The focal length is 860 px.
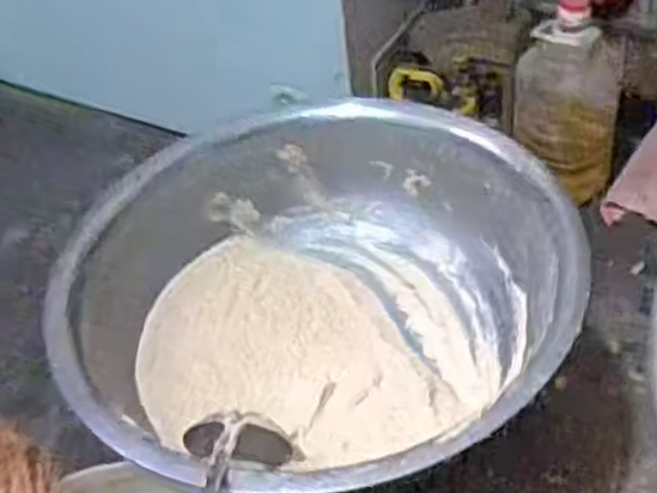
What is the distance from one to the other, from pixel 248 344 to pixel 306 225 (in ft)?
0.713

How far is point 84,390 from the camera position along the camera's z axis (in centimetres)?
80.4

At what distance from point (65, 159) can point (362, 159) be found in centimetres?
100.8

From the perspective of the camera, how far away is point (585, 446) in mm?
1118

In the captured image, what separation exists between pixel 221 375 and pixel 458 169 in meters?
0.366

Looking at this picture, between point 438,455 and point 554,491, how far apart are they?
46.4 centimetres

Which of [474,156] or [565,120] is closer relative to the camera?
[474,156]

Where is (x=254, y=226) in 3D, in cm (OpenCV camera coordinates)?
(-9.3, -2.2, 111.4)

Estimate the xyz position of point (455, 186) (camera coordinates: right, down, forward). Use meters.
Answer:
(0.153, -0.070, 1.046)

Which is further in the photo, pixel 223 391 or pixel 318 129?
pixel 318 129

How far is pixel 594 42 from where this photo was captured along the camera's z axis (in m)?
1.327

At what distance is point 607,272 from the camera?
4.635 feet

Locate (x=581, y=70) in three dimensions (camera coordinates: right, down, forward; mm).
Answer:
(379, -260, 1312)

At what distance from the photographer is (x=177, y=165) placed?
1056 millimetres

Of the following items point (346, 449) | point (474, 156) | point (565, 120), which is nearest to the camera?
point (346, 449)

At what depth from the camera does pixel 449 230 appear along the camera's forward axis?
3.535 ft

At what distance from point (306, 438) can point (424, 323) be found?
221mm

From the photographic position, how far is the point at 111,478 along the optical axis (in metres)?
0.735

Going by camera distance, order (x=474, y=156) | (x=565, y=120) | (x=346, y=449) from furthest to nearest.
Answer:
(x=565, y=120) → (x=474, y=156) → (x=346, y=449)

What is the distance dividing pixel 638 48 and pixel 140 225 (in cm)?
88.5

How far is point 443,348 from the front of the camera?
99.5 centimetres

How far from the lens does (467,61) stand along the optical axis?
140.8 cm

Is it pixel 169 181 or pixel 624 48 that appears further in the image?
pixel 624 48
